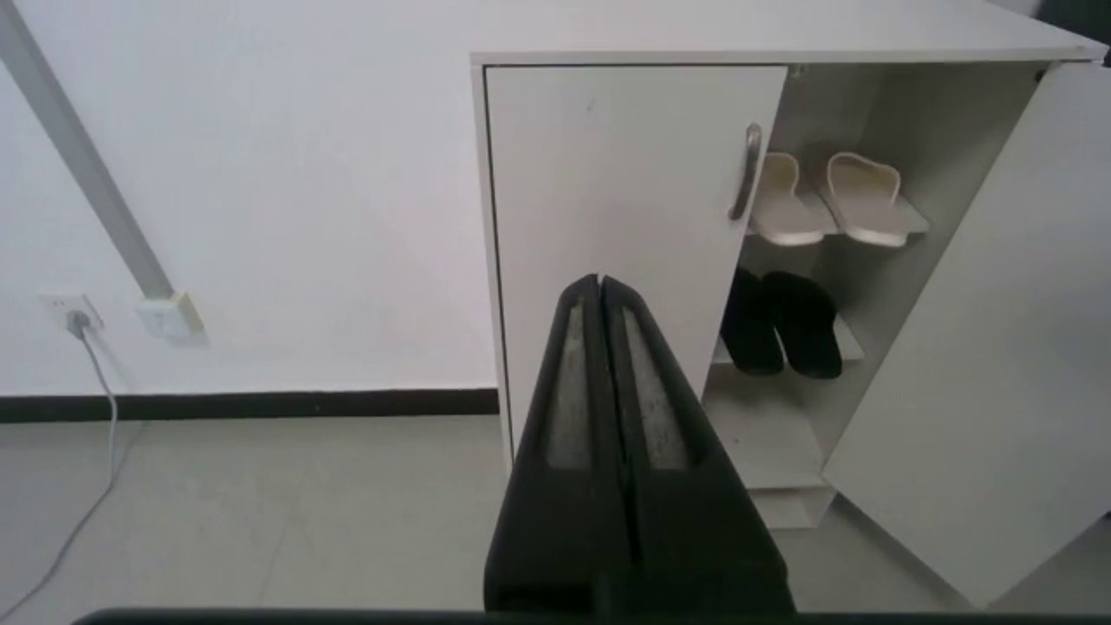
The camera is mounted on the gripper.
On screen, must the metal handle move down or up to reach the black slipper? Down
Camera-relative depth: does the black slipper move closer or farther to get to the metal handle? Closer
Does the black slipper have a width smaller than 60mm? No
